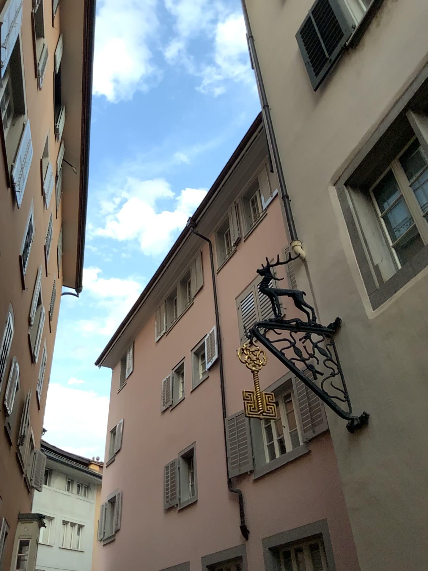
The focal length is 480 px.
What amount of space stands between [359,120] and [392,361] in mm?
2349

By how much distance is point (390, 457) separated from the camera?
3.46 metres

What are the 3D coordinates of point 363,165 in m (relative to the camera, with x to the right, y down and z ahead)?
(1.38, -1.11, 4.45)

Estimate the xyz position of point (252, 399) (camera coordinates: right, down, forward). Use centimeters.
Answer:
(29, 90, 374)

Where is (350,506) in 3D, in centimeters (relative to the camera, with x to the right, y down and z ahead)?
(109, 179, 385)

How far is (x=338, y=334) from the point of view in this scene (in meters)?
4.30

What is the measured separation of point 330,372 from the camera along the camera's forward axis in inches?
171

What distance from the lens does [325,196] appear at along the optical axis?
491cm

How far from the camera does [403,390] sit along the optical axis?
342 centimetres

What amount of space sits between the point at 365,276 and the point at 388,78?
1.76m

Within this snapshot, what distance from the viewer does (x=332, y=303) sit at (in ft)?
14.9

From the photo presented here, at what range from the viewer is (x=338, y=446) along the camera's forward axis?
414cm

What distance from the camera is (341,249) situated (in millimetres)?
4438

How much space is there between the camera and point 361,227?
4.34 meters
